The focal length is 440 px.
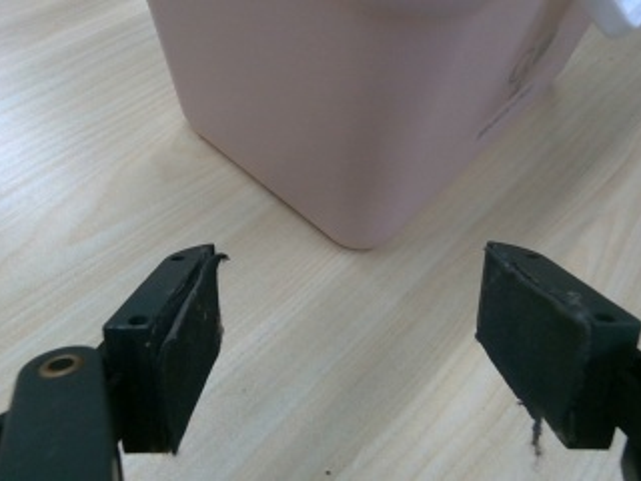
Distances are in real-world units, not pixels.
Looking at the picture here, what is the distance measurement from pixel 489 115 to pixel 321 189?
3.53 inches

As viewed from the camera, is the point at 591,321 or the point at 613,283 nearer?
the point at 591,321

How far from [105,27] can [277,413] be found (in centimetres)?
29.8

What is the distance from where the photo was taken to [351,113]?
5.66 inches

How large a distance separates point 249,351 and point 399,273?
3.06 inches

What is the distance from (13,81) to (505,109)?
0.299m

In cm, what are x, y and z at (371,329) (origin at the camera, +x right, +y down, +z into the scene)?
(2.2, 3.9, 19.0)

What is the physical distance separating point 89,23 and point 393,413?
1.092ft

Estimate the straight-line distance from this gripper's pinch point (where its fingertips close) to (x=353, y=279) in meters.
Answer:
0.091

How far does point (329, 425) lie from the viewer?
0.168 meters

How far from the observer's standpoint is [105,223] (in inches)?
8.53

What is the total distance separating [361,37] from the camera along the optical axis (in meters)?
0.119

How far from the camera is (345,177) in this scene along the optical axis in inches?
6.74

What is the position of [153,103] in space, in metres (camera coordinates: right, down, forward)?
(-0.103, -0.085, 0.267)

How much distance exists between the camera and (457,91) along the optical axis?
0.495 ft

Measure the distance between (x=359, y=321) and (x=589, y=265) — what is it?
11.8cm

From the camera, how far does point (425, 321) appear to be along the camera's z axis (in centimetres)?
19.3

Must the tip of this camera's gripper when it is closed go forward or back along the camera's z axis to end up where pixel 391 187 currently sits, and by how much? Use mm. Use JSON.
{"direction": "forward", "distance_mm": 59}

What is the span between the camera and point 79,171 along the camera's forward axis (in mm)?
235

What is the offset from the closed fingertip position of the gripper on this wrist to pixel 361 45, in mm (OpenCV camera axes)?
(3, -62, 8)

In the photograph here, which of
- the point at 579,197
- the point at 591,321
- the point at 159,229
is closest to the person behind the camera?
the point at 591,321

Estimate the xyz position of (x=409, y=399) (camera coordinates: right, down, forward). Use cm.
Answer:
(3.6, 6.4, 17.4)

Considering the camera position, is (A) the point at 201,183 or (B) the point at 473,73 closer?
(B) the point at 473,73

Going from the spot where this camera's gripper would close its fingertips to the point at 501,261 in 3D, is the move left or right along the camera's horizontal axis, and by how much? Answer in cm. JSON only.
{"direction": "right", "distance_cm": 2.9}

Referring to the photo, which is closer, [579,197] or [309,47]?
[309,47]

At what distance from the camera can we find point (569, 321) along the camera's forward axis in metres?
0.071

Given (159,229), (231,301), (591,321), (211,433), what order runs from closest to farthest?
(591,321)
(211,433)
(231,301)
(159,229)
